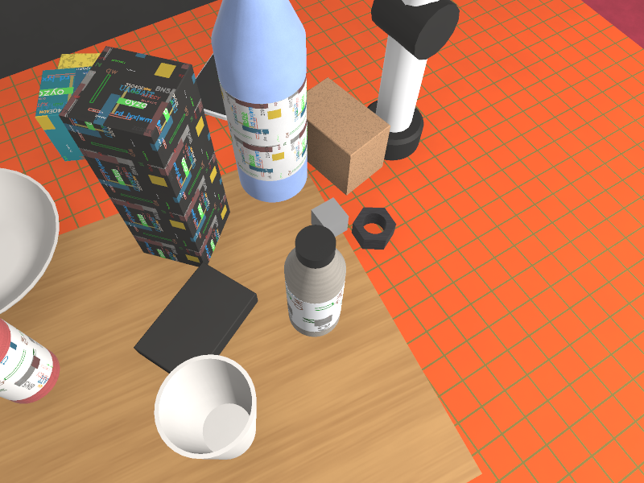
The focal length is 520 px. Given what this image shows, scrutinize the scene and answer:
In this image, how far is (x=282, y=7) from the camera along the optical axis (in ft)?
1.25

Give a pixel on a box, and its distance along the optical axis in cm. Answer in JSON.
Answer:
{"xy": [151, 151], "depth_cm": 35.7}

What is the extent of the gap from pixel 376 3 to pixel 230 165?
234 mm

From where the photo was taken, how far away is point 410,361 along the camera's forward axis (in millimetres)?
479

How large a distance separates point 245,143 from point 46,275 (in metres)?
0.24

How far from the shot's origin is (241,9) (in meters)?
0.37

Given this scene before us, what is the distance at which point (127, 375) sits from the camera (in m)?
0.47

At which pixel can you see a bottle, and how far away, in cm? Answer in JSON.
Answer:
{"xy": [315, 281], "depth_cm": 39.1}

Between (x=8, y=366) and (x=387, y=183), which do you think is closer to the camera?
(x=8, y=366)

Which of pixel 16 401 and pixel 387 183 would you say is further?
pixel 387 183

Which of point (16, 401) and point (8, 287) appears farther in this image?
point (8, 287)

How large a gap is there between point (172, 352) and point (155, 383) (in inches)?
1.38

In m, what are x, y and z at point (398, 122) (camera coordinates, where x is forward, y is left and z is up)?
(0.552, -0.082, 0.127)

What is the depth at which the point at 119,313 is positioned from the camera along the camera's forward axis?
0.50 meters

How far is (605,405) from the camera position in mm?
463

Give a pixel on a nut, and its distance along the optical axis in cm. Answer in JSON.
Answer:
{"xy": [373, 218], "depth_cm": 54.1}

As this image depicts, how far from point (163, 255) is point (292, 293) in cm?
17.2

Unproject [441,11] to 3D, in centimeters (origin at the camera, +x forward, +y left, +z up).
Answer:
(42.8, -9.9, 19.1)

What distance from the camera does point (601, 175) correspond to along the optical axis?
1.921 ft

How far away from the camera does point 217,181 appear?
0.49m
